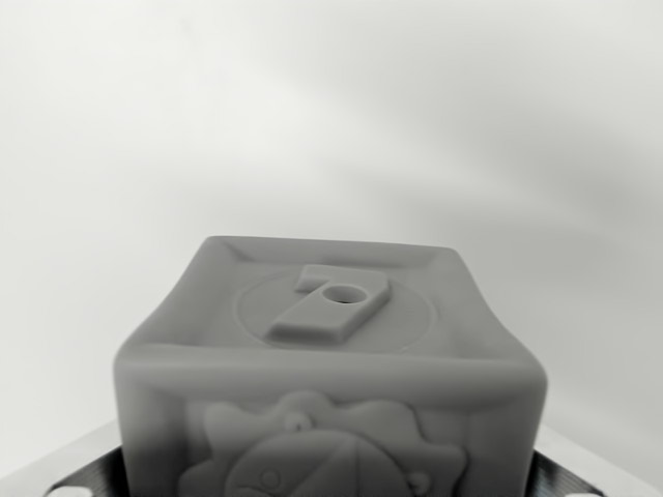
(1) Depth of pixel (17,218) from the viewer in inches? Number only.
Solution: 9.5
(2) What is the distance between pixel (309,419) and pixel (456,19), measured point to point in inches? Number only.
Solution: 7.6
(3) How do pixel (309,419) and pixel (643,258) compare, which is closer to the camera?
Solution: pixel (309,419)
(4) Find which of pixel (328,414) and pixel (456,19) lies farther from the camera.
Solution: pixel (456,19)
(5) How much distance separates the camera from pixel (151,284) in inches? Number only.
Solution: 9.8
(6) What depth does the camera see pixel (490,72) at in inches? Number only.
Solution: 8.8
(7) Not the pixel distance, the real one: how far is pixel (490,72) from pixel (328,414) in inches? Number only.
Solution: 7.5
